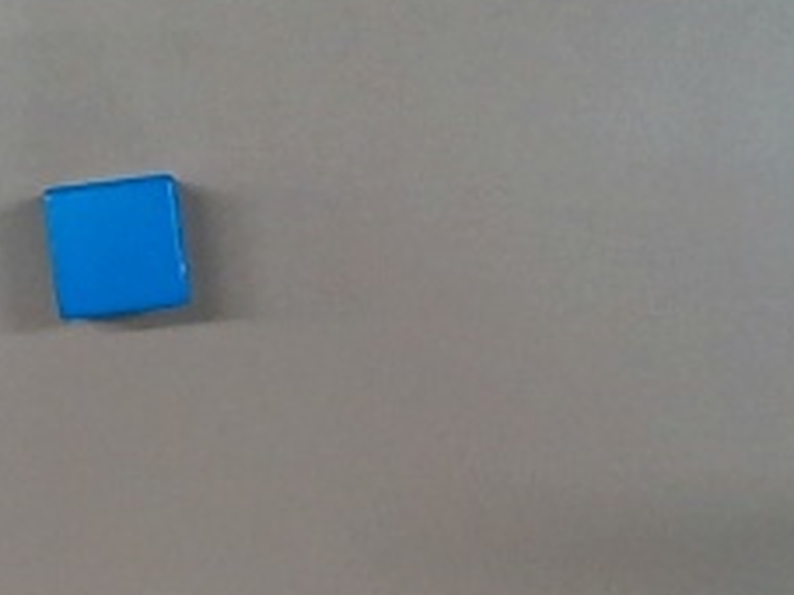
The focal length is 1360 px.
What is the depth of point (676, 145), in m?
0.558
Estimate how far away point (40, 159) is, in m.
0.554
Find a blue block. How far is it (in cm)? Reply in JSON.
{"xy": [117, 232], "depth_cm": 51.4}
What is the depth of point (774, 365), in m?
0.575
